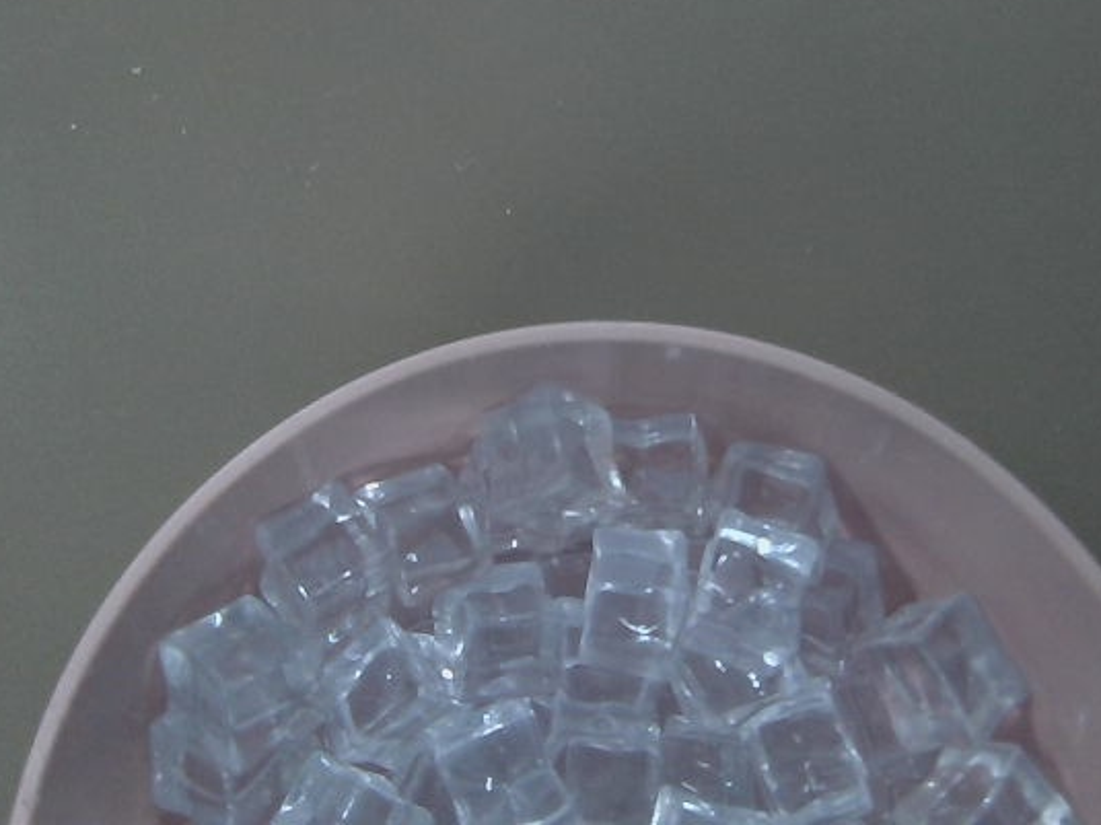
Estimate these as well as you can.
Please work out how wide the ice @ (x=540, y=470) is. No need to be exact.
Approx. 3cm.
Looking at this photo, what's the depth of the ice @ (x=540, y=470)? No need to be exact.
Approx. 20cm.
